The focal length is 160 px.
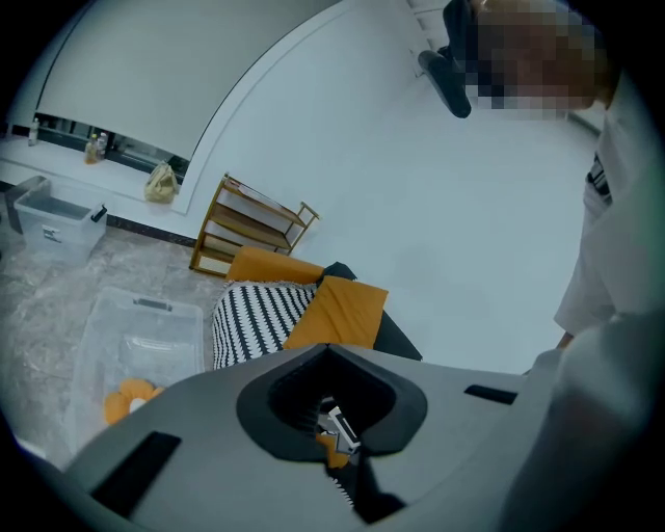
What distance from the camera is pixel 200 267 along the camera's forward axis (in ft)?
3.06

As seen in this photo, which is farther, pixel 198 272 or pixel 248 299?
pixel 198 272

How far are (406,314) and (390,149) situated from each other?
122.4 cm

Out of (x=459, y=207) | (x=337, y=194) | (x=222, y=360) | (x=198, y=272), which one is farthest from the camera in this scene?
(x=337, y=194)

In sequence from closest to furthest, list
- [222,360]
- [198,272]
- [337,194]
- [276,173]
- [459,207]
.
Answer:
[222,360] → [459,207] → [198,272] → [276,173] → [337,194]

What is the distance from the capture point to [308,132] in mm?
974

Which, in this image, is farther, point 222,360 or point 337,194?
point 337,194

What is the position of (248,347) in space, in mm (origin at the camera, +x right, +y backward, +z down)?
(-290, -500, 293)

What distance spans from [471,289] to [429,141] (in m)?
1.04

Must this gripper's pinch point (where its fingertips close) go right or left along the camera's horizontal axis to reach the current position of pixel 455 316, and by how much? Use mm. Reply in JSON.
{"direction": "right", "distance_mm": 630}

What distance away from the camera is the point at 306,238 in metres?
1.43

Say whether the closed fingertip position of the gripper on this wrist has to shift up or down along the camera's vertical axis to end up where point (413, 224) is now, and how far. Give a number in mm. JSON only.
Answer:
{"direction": "up", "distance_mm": 305}

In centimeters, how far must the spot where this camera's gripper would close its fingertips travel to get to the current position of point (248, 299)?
67.0

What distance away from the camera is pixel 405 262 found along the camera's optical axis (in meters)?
0.87

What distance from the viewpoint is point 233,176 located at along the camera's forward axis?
0.93 metres

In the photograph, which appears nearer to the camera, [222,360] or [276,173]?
[222,360]

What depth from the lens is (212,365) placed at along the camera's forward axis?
23.90 inches

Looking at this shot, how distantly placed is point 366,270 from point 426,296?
0.40m

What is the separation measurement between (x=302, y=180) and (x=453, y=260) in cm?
122.5

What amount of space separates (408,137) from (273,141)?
1020mm

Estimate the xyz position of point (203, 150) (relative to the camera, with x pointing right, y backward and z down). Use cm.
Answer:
(-80.5, -71.1, -74.7)

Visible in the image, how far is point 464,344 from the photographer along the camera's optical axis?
1.960 feet

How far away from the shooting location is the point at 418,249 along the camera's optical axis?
83.3 cm

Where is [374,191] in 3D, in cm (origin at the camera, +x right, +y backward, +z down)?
(33.2, -107.3, -55.1)

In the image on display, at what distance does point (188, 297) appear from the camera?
78.2 centimetres

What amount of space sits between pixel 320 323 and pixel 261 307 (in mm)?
277

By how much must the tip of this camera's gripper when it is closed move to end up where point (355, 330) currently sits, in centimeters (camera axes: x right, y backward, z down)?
(10.5, -52.7, 21.9)
